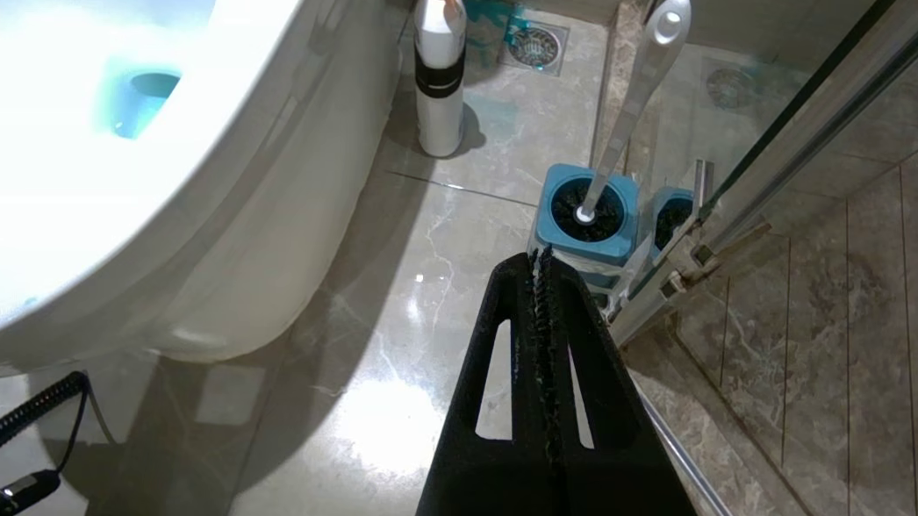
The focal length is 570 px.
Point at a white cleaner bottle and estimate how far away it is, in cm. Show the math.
Position in the image: (440, 71)
Endpoints: (414, 68), (464, 71)
Apparent size = sqrt((464 - 414)^2 + (71 - 68)^2) = 50 px
Physical size ≈ 5.9 cm
Distance = focal length * physical size / apparent size = 570 * 5.9 / 50 = 67.3 cm
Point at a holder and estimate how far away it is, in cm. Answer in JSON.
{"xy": [589, 216], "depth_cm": 59.9}
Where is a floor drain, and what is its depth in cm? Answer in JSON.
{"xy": [534, 44], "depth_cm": 90.2}
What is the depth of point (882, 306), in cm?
75.7
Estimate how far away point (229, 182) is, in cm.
37.3
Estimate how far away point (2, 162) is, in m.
0.48
